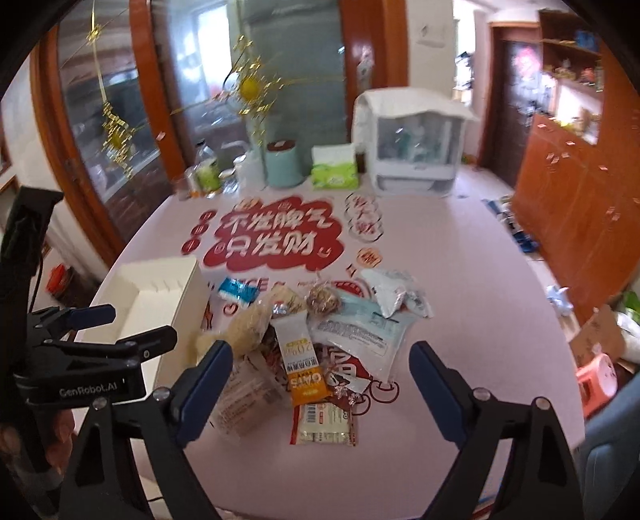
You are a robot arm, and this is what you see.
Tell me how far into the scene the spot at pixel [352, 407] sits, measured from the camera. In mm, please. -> 286 millimeters
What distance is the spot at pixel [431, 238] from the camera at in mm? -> 516 millimeters
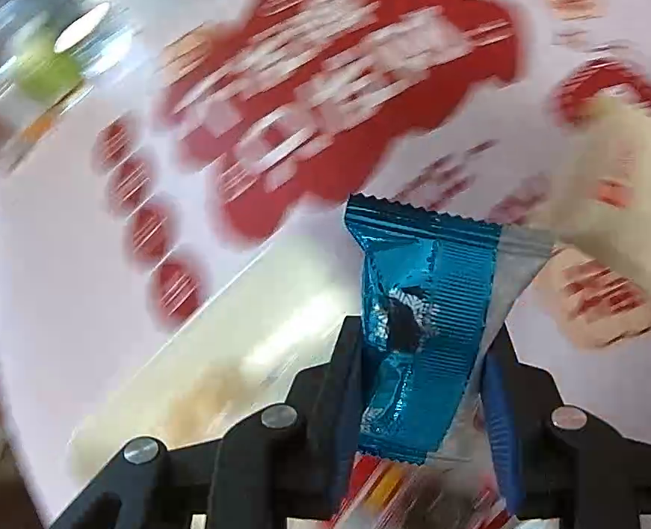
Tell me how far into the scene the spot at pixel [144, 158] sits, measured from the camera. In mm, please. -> 435 millimeters
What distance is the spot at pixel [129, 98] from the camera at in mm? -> 473 millimeters
